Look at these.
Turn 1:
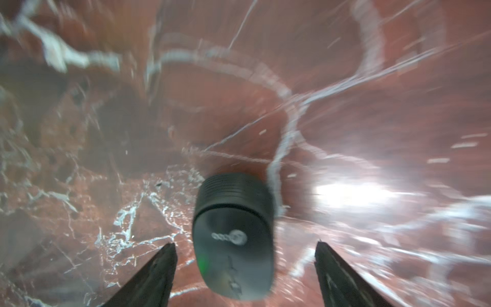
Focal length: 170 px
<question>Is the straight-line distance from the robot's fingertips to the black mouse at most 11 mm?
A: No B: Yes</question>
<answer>A: No</answer>
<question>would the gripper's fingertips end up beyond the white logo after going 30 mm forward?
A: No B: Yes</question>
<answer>B: Yes</answer>
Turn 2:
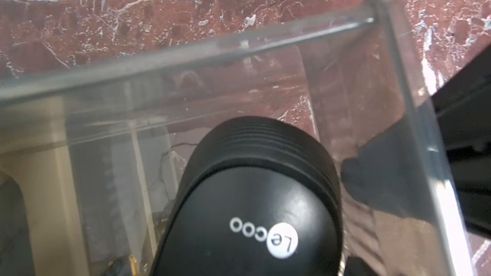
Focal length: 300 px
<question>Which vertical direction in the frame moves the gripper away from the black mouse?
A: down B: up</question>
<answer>A: down</answer>
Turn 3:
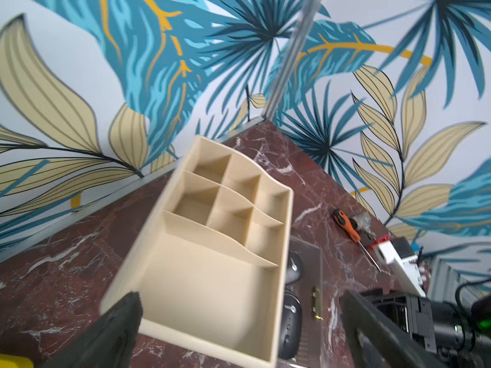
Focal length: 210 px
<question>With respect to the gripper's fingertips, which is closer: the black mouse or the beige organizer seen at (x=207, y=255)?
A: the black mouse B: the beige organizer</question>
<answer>B: the beige organizer</answer>
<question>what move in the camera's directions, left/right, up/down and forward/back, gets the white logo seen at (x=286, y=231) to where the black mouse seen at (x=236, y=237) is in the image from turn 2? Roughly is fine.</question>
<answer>Left 15 mm, down 2 mm and forward 1 mm</answer>
